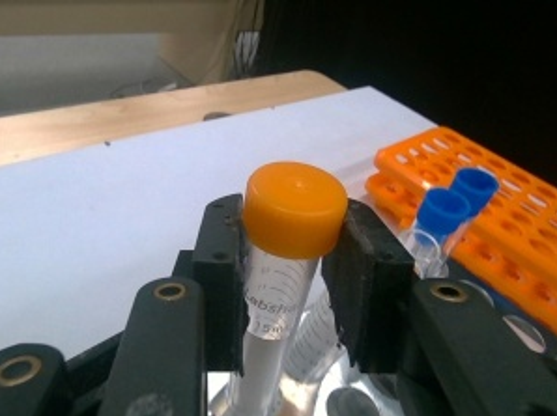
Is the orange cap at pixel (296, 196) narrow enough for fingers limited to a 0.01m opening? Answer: no
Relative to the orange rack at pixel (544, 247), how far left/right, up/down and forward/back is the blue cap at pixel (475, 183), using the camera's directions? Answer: 0.115m left, 0.032m up, 0.116m back
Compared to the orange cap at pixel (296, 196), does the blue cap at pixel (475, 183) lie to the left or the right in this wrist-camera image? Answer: right
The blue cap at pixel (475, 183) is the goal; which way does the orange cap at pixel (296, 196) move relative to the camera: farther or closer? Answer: farther
